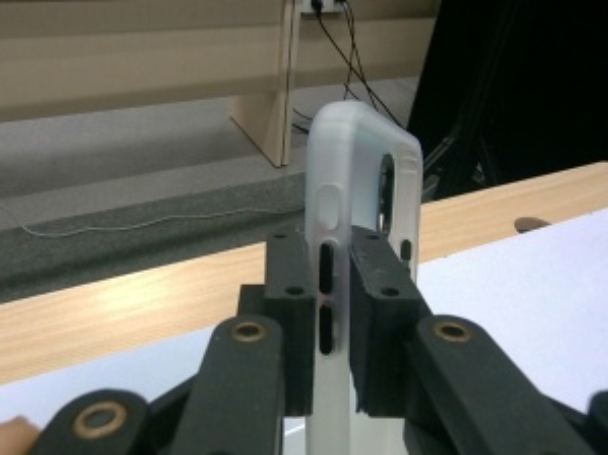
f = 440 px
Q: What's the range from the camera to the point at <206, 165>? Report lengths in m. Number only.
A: 1.834
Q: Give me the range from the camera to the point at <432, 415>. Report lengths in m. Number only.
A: 0.070
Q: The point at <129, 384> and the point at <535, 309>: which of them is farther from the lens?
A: point at <535, 309>
